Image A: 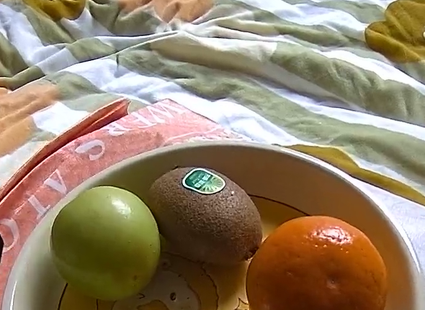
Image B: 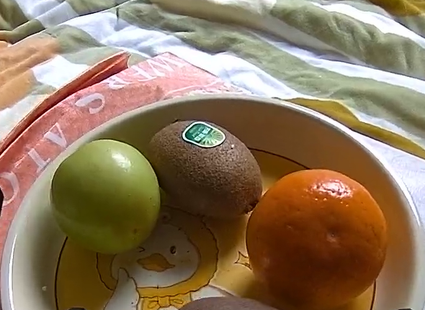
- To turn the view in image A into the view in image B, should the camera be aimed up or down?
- Down
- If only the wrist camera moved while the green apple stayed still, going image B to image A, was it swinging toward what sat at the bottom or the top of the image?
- The top
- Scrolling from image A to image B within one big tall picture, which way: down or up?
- Down
